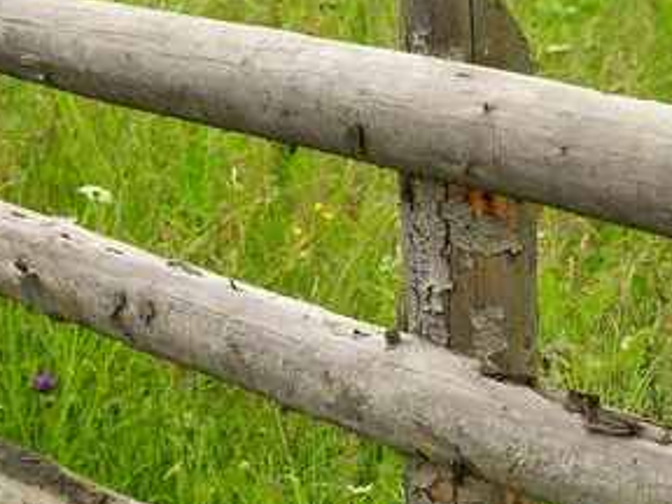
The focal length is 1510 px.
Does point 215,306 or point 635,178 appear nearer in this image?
point 635,178

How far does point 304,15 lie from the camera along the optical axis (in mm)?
4547

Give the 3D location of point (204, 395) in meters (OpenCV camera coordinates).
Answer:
(-0.28, 0.31, 3.22)

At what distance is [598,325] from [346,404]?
101 cm

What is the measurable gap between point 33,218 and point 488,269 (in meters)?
1.08

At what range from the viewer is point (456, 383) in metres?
2.17

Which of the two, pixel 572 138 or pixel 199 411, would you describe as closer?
pixel 572 138

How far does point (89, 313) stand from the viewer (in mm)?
2739

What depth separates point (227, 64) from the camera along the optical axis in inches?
93.7

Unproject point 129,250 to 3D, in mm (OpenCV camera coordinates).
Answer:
(-371, -2, 2724)

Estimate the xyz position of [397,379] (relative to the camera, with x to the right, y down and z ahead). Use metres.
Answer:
(0.09, 0.19, 2.23)

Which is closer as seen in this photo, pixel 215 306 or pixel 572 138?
pixel 572 138

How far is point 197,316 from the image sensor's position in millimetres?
2519

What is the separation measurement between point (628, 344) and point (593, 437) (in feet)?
2.92

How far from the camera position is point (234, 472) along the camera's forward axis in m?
2.97

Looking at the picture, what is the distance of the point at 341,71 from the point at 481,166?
30 cm

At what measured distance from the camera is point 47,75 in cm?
276

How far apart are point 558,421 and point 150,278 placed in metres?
0.86

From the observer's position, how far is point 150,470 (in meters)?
3.14

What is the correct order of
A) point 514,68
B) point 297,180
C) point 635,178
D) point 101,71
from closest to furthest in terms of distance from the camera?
point 635,178, point 514,68, point 101,71, point 297,180

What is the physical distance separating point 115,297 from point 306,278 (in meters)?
0.86

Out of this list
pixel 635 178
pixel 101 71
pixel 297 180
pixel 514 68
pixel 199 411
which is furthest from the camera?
pixel 297 180

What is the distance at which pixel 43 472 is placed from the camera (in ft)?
9.56
